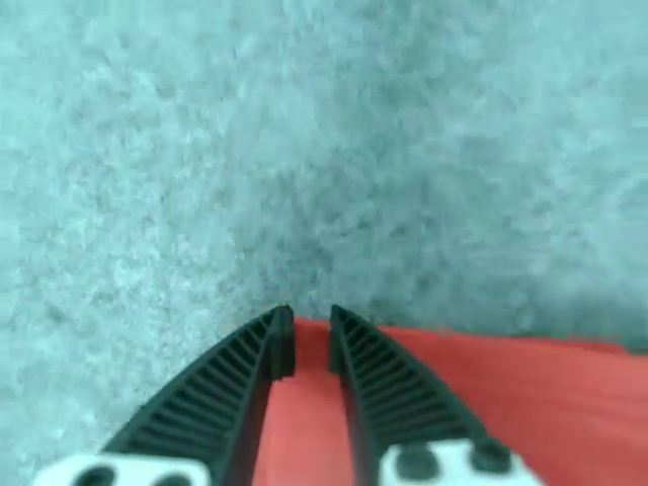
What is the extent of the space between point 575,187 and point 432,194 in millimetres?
39

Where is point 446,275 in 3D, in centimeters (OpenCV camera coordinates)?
(3.6, 0.9, 13.3)

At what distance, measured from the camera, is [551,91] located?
131mm

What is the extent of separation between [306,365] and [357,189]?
53 mm

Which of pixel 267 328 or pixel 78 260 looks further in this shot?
pixel 78 260

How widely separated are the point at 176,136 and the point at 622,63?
5.23 inches

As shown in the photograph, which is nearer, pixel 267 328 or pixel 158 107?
pixel 267 328

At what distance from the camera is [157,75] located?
14.7 centimetres

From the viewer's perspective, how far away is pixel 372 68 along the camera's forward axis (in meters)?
0.14

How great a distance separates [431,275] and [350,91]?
0.200ft

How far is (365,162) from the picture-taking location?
13.8cm

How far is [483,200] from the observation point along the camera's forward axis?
0.13 m

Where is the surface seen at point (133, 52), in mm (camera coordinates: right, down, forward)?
(-61, -62, 149)

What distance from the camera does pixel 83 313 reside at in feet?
0.47

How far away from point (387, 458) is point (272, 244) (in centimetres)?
7.9

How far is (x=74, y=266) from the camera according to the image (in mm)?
146

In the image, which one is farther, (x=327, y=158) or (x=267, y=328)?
(x=327, y=158)

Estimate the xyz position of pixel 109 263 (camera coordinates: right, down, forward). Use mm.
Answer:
(-67, 6, 145)

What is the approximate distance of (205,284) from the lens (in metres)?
0.14

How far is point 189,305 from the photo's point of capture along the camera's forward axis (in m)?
0.14

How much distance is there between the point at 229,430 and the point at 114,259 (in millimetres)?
82
